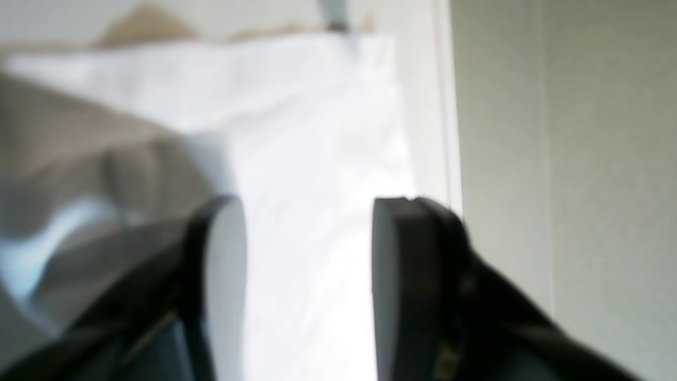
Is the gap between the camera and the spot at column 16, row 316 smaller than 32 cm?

yes

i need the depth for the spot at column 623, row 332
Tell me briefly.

Somewhere near 56.0 cm.

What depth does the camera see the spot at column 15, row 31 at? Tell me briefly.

The spot at column 15, row 31 sits about 16.2 cm away.

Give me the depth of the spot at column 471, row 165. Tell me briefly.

I'd say 60.5 cm.

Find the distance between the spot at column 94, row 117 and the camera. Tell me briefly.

I'd estimate 17.9 cm.

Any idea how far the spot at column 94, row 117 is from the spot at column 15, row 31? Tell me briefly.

My estimate is 3.3 cm.

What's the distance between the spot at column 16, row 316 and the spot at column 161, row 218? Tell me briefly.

Roughly 6.5 cm in a straight line.

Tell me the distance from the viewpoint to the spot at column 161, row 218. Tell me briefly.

About 19.9 cm from the camera.

